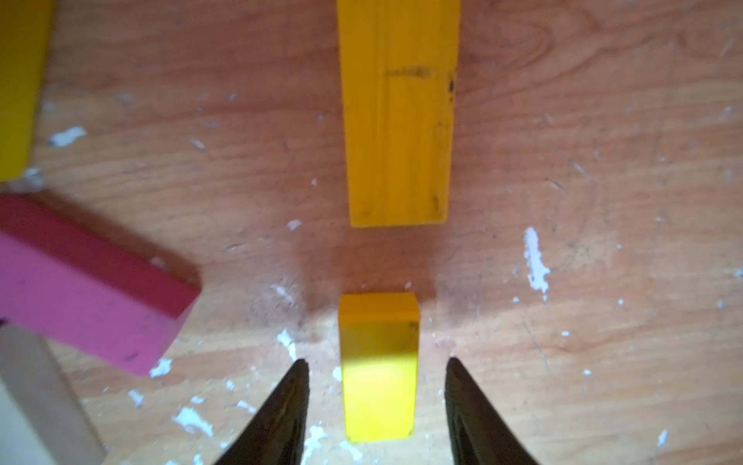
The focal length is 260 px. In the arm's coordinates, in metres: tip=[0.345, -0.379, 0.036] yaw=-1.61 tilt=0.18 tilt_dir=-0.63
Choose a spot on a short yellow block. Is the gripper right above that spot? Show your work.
Short yellow block: pixel (377, 386)
Going straight down, the gripper lands at: (376, 371)
Offset right in the image ≈ 0.000 m
Offset up in the image ≈ -0.004 m
Image right, in the arm's axes = (cos(yaw), sin(yaw)) = (cos(-1.61), sin(-1.61)) = (-0.039, -0.999)
Image up, in the arm's axes = (-sin(yaw), cos(yaw)) = (0.999, -0.039)
Move = offset right × image right + offset up × image up = 0.000 × (-0.039, -0.999) + (-0.004) × (0.999, -0.039) = (-0.004, 0.000) m
Goal = tip + move = (0.345, -0.379) + (-0.004, 0.000) = (0.341, -0.379) m
Distance to move = √((-0.004)² + 0.000²) = 0.004 m
Lined up (within 0.02 m)? 0.004 < 0.02, so yes
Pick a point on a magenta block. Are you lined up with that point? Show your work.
Magenta block: pixel (88, 298)
Going straight down, the gripper lands at: (376, 371)
Offset right in the image ≈ -0.086 m
Offset up in the image ≈ 0.035 m
Image right, in the arm's axes = (cos(yaw), sin(yaw)) = (cos(-1.61), sin(-1.61)) = (-0.039, -0.999)
Image up, in the arm's axes = (-sin(yaw), cos(yaw)) = (0.999, -0.039)
Move = offset right × image right + offset up × image up = -0.086 × (-0.039, -0.999) + 0.035 × (0.999, -0.039) = (0.038, 0.085) m
Goal = tip + move = (0.345, -0.379) + (0.038, 0.085) = (0.383, -0.294) m
Distance to move = √(0.038² + 0.085²) = 0.093 m
Lined up (within 0.02 m)? 0.093 ≥ 0.02, so no
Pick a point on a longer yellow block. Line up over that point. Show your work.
Longer yellow block: pixel (398, 113)
Going straight down, the gripper lands at: (376, 371)
Offset right in the image ≈ 0.006 m
Offset up in the image ≈ 0.082 m
Image right, in the arm's axes = (cos(yaw), sin(yaw)) = (cos(-1.61), sin(-1.61)) = (-0.039, -0.999)
Image up, in the arm's axes = (-sin(yaw), cos(yaw)) = (0.999, -0.039)
Move = offset right × image right + offset up × image up = 0.006 × (-0.039, -0.999) + 0.082 × (0.999, -0.039) = (0.082, -0.009) m
Goal = tip + move = (0.345, -0.379) + (0.082, -0.009) = (0.427, -0.388) m
Distance to move = √(0.082² + (-0.009)²) = 0.082 m
Lined up to begin with (within 0.02 m)? 0.082 ≥ 0.02, so no
